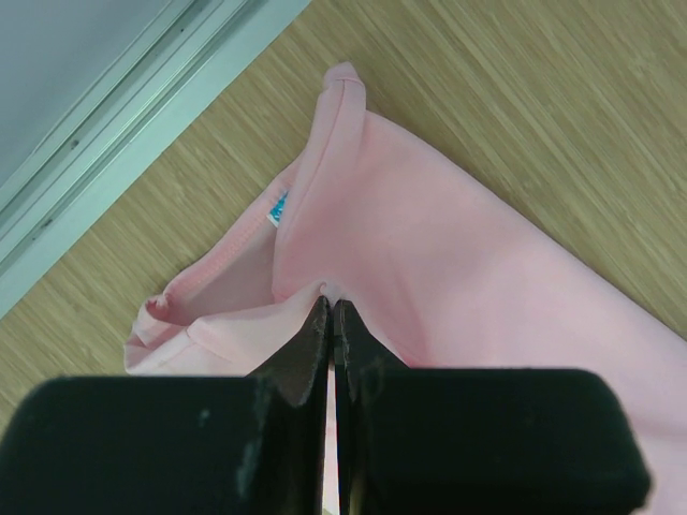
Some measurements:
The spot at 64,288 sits 26.8 cm from the camera.
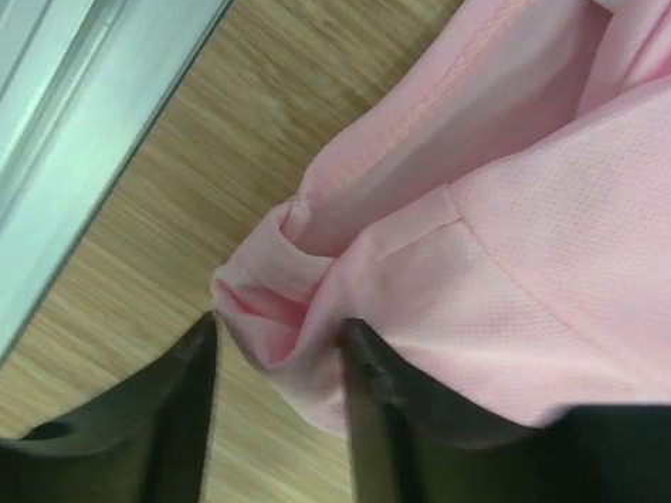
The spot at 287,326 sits 14.7 cm from the camera.
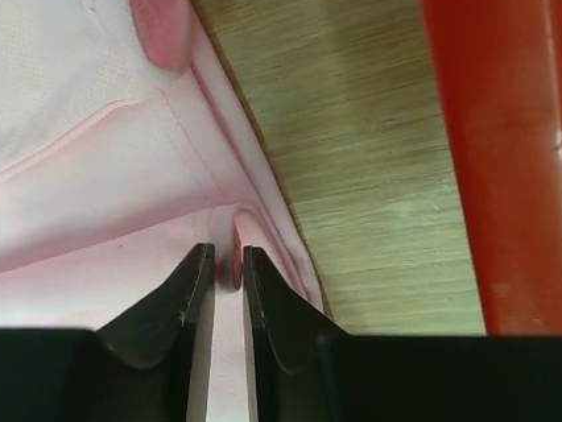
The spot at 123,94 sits 14.8 cm from the camera.
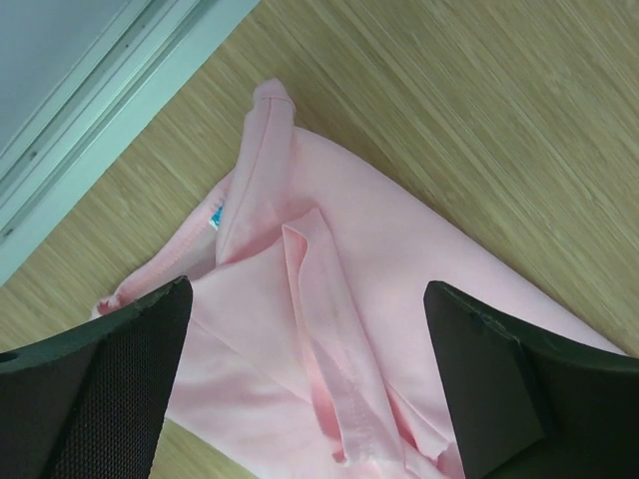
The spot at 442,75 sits 21.8 cm from the camera.
